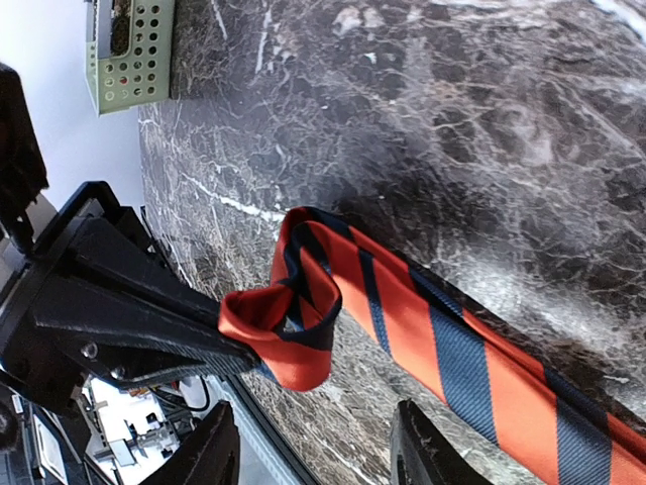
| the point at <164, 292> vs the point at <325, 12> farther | the point at <325, 12> |
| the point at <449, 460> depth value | 61 millimetres |
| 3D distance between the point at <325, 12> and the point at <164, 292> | 135 millimetres |
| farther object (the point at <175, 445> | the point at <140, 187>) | the point at <175, 445> |
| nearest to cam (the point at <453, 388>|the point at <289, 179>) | the point at <453, 388> |
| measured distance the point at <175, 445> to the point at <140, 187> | 3291 millimetres |
